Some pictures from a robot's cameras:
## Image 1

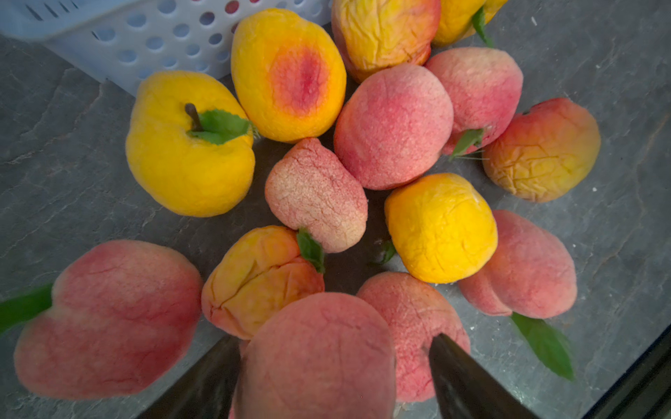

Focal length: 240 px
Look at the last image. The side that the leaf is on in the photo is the right.
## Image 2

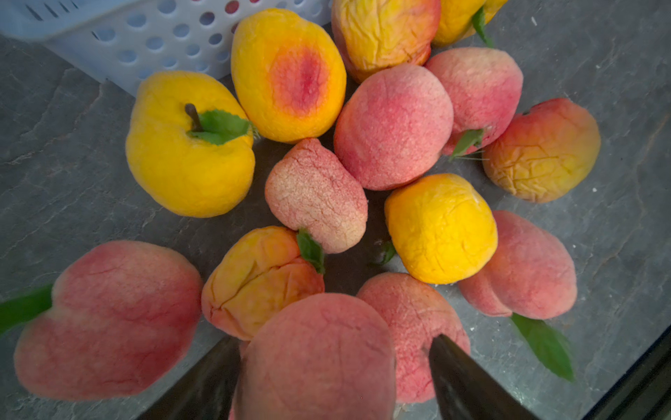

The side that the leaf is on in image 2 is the right.
